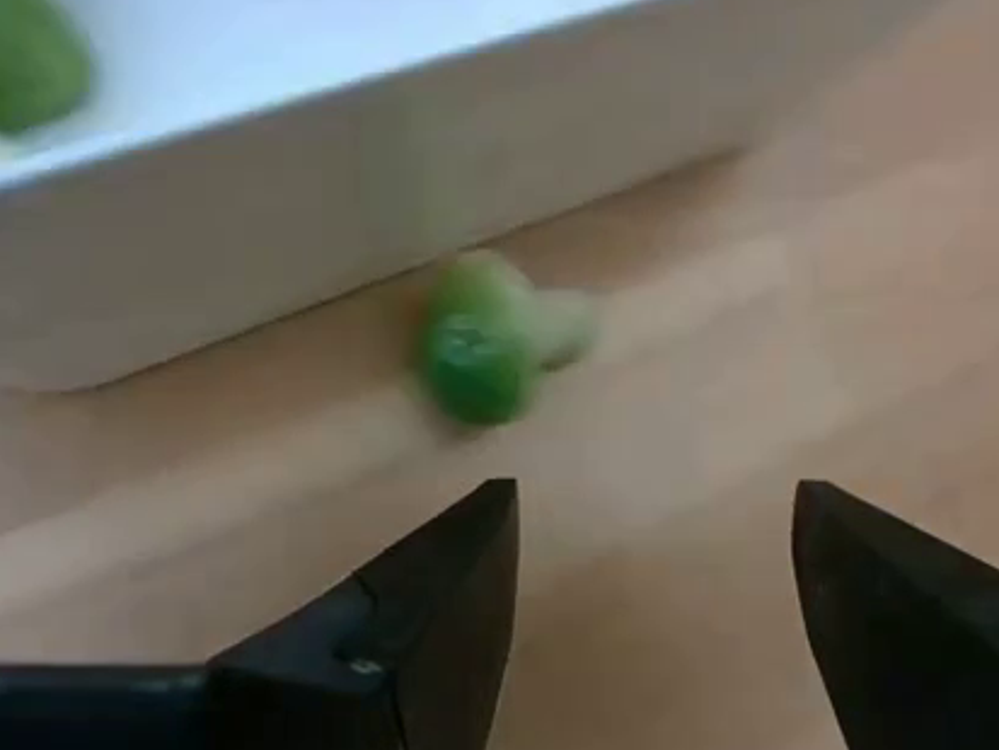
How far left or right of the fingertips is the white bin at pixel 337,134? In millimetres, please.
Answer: 33 mm to the left
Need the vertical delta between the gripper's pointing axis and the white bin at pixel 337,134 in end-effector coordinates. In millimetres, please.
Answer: 52 mm up
